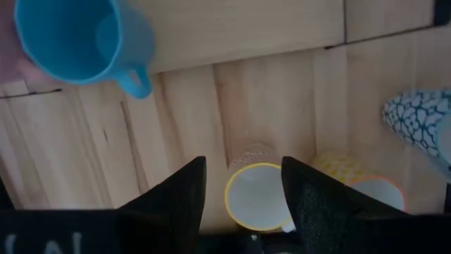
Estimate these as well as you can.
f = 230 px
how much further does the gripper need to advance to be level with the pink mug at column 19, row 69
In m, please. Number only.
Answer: 0.117
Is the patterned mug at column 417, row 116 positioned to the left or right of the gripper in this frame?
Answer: right
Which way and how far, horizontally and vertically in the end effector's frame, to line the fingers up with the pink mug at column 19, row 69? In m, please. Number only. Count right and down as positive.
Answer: [-0.202, -0.036]
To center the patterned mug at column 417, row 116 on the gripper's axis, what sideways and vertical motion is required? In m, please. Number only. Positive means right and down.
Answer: [0.211, 0.020]
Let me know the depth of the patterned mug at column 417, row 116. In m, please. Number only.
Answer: 0.263
